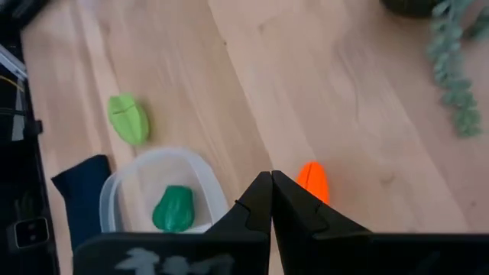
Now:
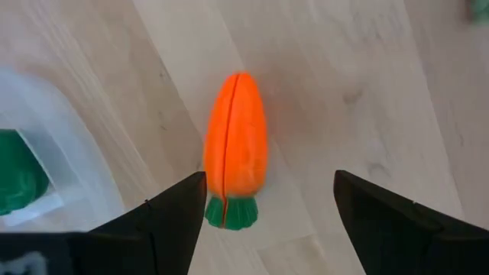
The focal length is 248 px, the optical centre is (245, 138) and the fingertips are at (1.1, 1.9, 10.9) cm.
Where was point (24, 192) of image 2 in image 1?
[186, 221]
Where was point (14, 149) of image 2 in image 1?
[187, 197]
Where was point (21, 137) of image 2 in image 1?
[192, 191]
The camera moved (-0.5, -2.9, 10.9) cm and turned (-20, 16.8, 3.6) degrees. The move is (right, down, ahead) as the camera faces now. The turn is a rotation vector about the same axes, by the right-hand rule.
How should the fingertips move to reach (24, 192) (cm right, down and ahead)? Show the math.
Same point in image 1: (186, 221)
Lens distortion: small
Without the rotation = (186, 221) rotated by (20, -16.8, -3.6) degrees = (110, 141)
Shift in x = 110 - 24 = 86 px
Pixels from centre = 110 - 245 = -135 px
Depth = (focal length · move right - pixels from centre · move ahead) / shift = (248 · (-0.5) - (-135) · 10.9) / 86 = (-124 - (-1471.5)) / 86 = 1347.5 / 86 = 15.7 cm
Right of the camera ≈ -14.2 cm
Down from the camera ≈ 3.5 cm
From the fingertips = (right, down, depth) - fingertips = (-14.2, 3.5, 15.7) - (1.1, 1.9, 10.9) = (-15.3, 1.6, 4.8) cm
Is that point where the fingertips would close? no
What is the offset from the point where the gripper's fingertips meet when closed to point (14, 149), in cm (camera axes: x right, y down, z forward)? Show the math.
Same point in image 1: (187, 197)
Lens distortion: small
Without the rotation = (187, 197) rotated by (20, -16.8, -3.6) degrees = (106, 117)
Shift in x = 106 - 14 = 92 px
Pixels from centre = 106 - 245 = -139 px
Depth = (focal length · move right - pixels from centre · move ahead) / shift = (248 · (-0.5) - (-139) · 10.9) / 92 = (-124 - (-1515.1)) / 92 = 1391.1 / 92 = 15.1 cm
Right of the camera ≈ -14.3 cm
Down from the camera ≈ 0.7 cm
From the fingertips = (right, down, depth) - fingertips = (-14.3, 0.7, 15.1) - (1.1, 1.9, 10.9) = (-15.4, -1.2, 4.2) cm
Is that point where the fingertips would close? no
